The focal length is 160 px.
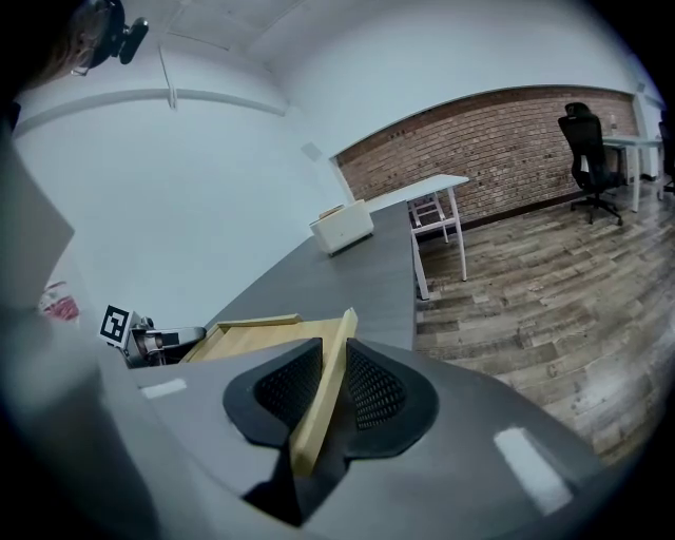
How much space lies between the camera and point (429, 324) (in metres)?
0.890

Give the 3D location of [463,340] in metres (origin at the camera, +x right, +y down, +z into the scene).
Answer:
(0.680, 0.410, 0.690)

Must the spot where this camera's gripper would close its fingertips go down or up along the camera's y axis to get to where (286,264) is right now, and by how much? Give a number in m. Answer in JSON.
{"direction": "up", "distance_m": 0.057}

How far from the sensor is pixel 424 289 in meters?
1.051

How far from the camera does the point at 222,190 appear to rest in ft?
2.316

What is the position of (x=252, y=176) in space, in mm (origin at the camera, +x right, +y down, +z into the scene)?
(-563, -578, 891)

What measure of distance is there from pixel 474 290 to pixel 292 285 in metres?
1.150

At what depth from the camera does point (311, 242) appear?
1008mm

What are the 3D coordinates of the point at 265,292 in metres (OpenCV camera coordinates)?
(-0.269, 0.102, 0.550)

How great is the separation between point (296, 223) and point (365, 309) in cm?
106.0

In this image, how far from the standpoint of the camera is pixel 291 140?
132.9cm

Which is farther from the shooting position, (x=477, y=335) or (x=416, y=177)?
(x=416, y=177)

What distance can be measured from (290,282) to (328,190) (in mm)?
1442

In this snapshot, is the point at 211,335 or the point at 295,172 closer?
the point at 211,335

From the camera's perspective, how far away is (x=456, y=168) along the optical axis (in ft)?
4.123

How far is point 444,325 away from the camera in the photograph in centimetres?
82.6

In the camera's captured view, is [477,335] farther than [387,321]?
Yes

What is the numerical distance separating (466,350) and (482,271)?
669 millimetres

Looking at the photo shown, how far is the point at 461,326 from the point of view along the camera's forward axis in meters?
0.758

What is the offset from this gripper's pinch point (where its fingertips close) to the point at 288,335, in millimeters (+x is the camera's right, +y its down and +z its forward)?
(-42, 16, 37)

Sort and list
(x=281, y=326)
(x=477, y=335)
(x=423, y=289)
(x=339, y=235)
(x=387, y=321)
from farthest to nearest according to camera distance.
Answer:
1. (x=423, y=289)
2. (x=477, y=335)
3. (x=339, y=235)
4. (x=387, y=321)
5. (x=281, y=326)

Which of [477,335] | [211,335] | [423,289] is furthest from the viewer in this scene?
[423,289]

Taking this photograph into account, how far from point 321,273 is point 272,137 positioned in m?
1.407

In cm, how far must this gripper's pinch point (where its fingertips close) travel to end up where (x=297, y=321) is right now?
5.7

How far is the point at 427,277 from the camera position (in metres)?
1.242

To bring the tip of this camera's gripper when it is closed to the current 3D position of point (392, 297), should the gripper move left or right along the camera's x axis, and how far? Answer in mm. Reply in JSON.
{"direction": "right", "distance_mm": 90}

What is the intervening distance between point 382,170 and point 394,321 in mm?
1804
